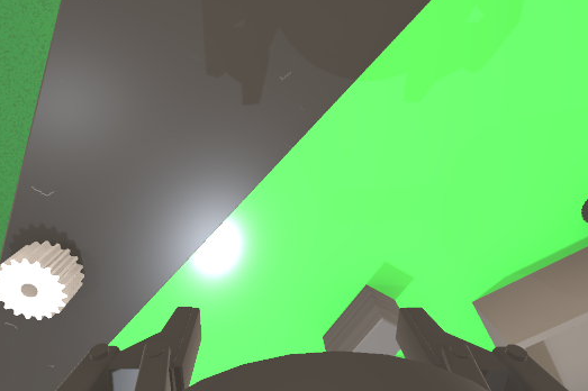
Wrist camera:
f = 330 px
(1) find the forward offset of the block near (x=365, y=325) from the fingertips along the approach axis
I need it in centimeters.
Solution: 7.4 cm
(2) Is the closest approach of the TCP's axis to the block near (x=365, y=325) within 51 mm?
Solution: no
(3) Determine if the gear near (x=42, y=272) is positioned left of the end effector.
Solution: yes
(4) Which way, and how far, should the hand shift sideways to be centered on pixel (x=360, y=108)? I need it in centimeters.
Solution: right: 4.1 cm
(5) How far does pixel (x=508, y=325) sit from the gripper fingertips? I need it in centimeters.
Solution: 16.9 cm
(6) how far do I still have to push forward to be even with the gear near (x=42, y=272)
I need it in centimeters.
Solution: 7.4 cm
